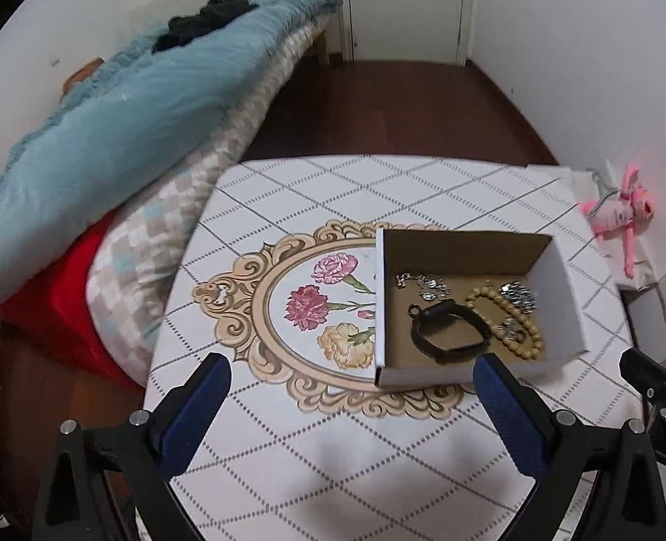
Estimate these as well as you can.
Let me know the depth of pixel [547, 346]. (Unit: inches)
about 8.9 inches
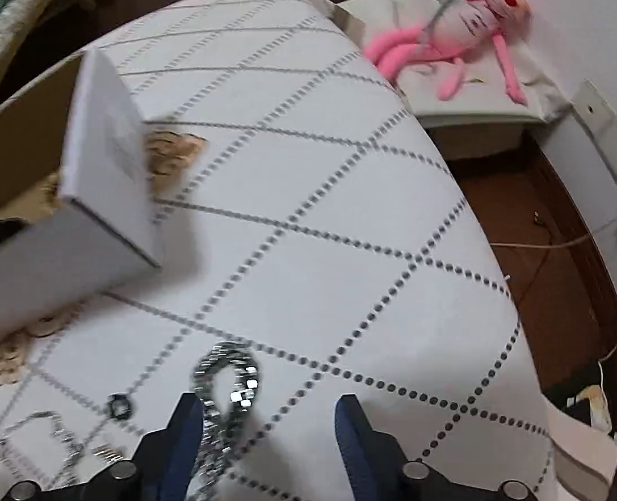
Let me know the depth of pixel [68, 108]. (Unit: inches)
about 6.6 inches
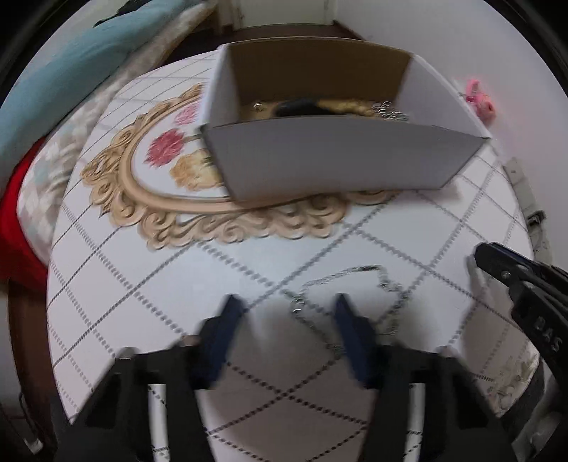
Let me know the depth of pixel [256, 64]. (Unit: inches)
about 5.5 inches
